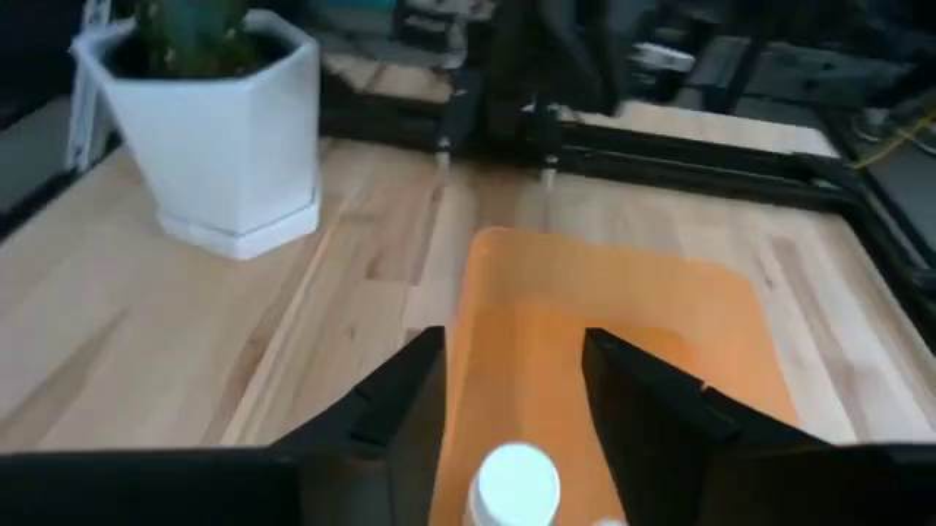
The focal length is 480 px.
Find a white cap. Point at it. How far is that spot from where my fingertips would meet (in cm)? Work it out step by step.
Where the fingertips would meet: pixel (519, 345), depth: about 10.9 cm
White cap: pixel (515, 487), depth: about 20.0 cm
Forward = object depth - fingertip depth = 20.0 - 10.9 = 9.1 cm
Right of the fingertips: about 0.7 cm
Down from the fingertips: about 7.6 cm
Distance = sqrt(forward^2 + right^2 + down^2) = sqrt(9.1^2 + 0.7^2 + 7.6^2) = 11.9 cm
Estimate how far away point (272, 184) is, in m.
0.34
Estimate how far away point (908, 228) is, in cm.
44.7
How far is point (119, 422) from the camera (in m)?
0.28
